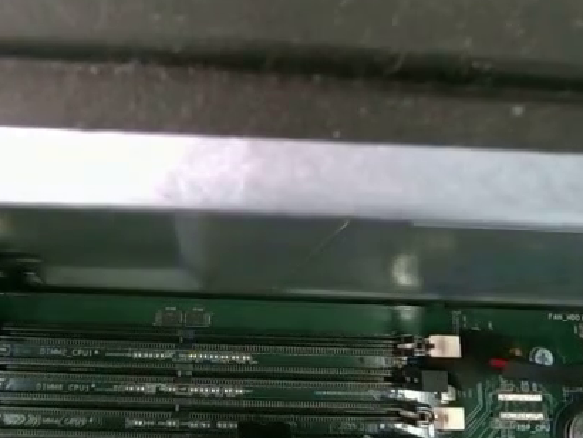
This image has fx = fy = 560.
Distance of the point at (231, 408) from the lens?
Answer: About 0.172 m
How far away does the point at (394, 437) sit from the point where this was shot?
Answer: About 0.177 m
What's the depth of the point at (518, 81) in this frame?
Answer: About 0.041 m
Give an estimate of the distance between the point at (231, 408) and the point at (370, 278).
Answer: About 0.062 m
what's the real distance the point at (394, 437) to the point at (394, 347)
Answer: About 0.027 m
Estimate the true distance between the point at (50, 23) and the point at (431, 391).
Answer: About 0.156 m
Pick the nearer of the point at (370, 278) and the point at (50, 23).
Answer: The point at (50, 23)
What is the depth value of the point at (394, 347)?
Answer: About 0.182 m
